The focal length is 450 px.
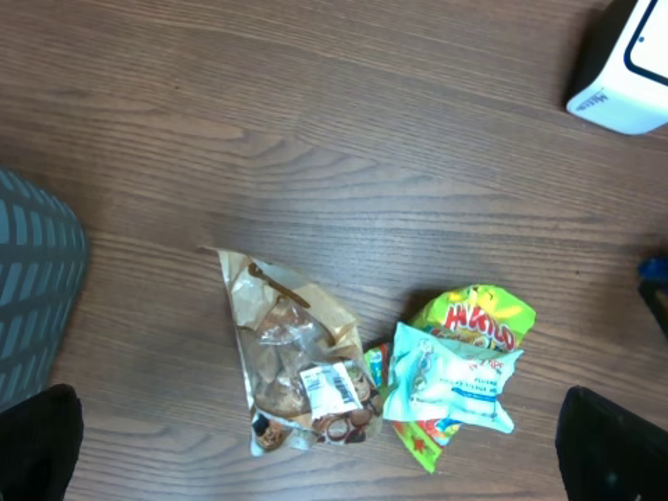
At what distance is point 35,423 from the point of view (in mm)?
78

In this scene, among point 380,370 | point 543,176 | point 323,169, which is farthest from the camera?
point 543,176

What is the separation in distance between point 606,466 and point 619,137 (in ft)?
1.634

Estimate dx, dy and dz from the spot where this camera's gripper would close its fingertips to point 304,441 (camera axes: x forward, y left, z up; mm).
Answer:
(281, 20, -126)

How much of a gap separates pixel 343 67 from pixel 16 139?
0.312 meters

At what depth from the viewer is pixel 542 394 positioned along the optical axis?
0.460m

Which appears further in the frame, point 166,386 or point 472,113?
point 472,113

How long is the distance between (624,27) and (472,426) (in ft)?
1.286

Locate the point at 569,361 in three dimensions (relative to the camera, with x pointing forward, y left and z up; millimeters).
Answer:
(465, -238, -112)

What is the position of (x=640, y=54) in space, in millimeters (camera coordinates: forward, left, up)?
(408, -270, 173)

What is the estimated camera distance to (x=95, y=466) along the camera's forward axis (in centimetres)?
39.9

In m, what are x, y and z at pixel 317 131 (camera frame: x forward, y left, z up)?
(0.436, 0.016, 0.115)

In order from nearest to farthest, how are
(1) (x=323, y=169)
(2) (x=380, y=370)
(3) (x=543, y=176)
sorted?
(2) (x=380, y=370) < (1) (x=323, y=169) < (3) (x=543, y=176)

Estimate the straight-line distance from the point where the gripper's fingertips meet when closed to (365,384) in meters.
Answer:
0.275

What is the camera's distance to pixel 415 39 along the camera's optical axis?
452 mm

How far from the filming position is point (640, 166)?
482mm

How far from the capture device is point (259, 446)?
41.5cm

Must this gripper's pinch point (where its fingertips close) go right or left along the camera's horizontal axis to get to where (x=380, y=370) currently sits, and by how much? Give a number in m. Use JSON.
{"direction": "right", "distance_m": 0.046}

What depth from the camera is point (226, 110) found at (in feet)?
1.391

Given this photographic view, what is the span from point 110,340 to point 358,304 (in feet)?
0.762

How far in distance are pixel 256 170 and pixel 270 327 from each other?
15.0cm

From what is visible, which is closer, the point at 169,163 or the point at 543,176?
the point at 169,163

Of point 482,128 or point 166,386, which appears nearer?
point 166,386

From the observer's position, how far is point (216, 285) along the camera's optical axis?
41.8 centimetres

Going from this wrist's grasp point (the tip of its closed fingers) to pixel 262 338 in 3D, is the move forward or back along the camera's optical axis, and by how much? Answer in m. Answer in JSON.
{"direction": "forward", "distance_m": 0.287}

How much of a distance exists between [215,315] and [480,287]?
0.245 metres

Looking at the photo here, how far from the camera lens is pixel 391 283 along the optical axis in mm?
442
